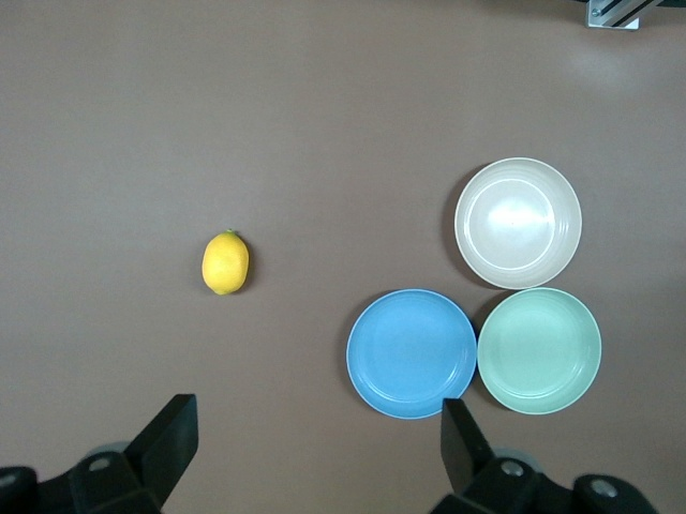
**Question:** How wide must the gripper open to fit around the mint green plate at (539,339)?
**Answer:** Somewhere near 7.6 inches.

